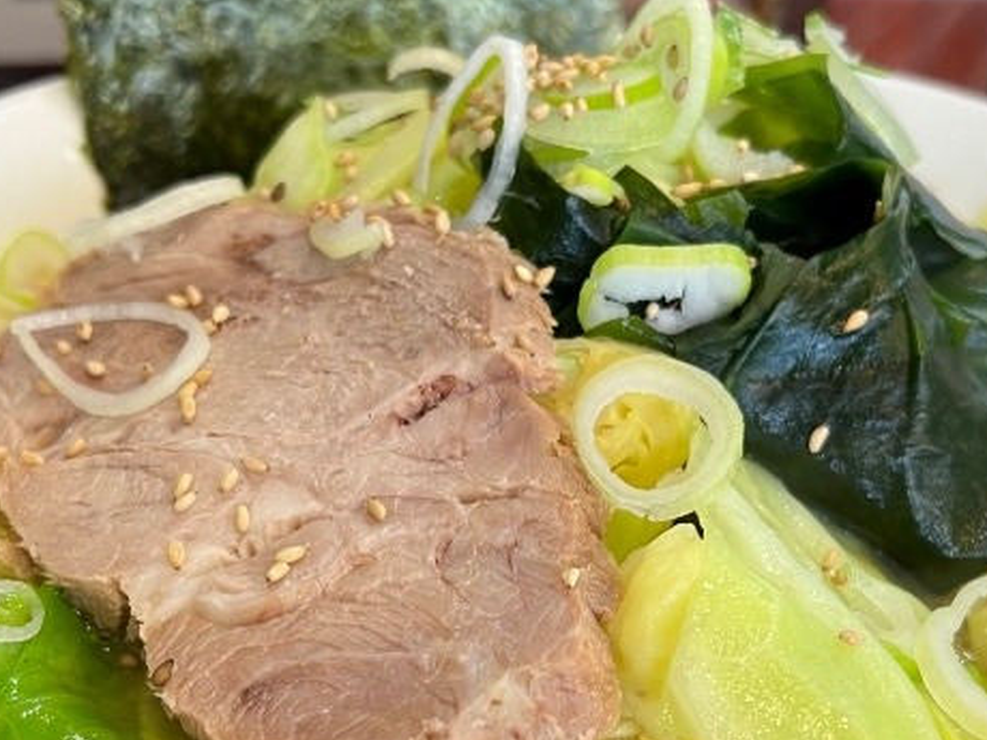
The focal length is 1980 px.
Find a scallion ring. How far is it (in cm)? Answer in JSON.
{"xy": [973, 693], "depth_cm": 28.3}
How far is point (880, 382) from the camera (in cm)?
30.4
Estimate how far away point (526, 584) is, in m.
0.271
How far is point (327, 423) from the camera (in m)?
0.291
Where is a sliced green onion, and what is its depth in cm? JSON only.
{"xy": [114, 316], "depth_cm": 31.0}
